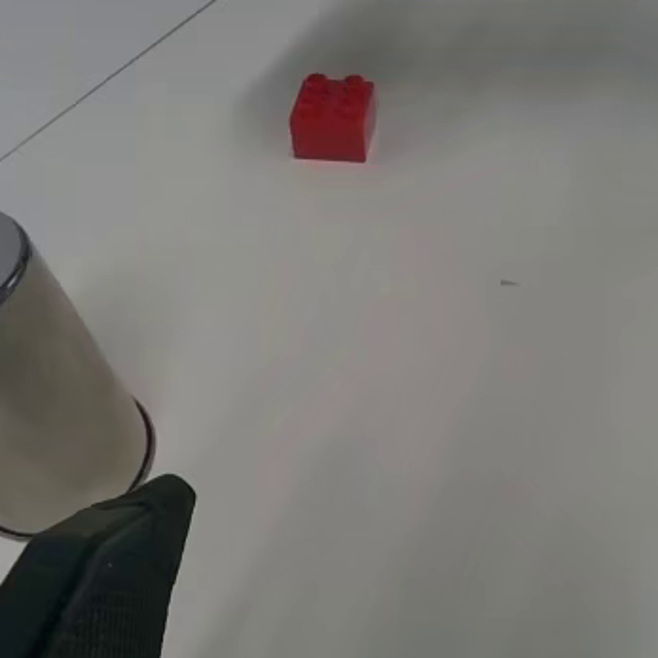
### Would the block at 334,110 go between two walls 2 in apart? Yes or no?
Yes

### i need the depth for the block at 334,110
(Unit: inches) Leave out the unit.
11.0

